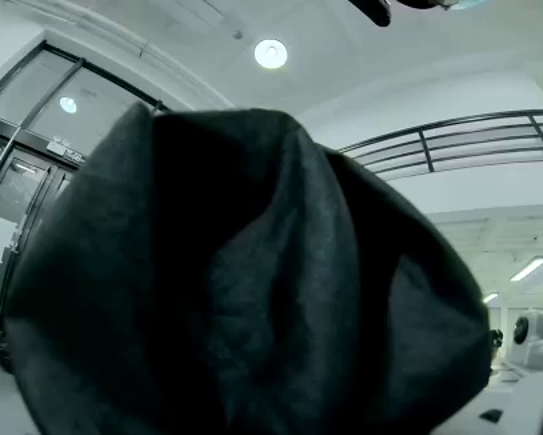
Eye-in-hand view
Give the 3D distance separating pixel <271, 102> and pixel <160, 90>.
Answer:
Taking depth into account, pixel <271, 102> and pixel <160, 90> are 1.85 m apart.
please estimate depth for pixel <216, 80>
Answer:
The z-distance from the camera to pixel <216, 80> is 3.15 m.
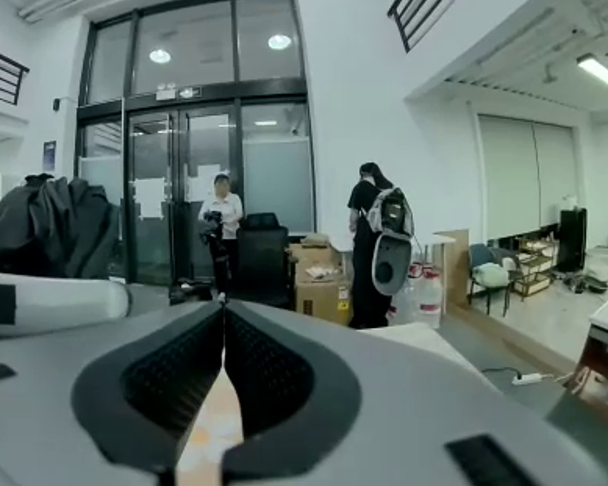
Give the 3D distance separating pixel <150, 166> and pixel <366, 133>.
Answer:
Taking depth into account, pixel <150, 166> and pixel <366, 133> are 2.60 m apart.
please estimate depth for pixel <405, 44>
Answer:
The z-distance from the camera to pixel <405, 44> is 2.14 m.
